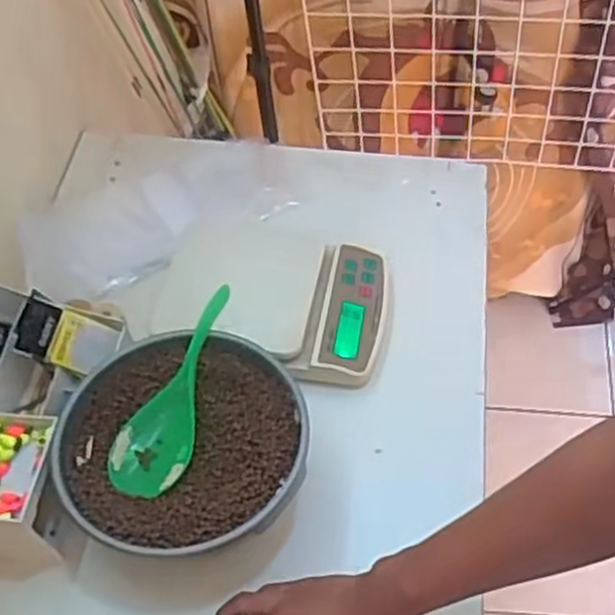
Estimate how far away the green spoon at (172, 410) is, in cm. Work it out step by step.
Edge pixels: (229, 289), (106, 468)
Physical span across the view: about 18.4 cm
Span in the image = sqrt((229 - 106)^2 + (468 - 289)^2) = 217 px
Focal length: about 780 px
Distance from the camera = focal length * physical span / span in the image = 780 * 18.4 / 217 = 66.1 cm
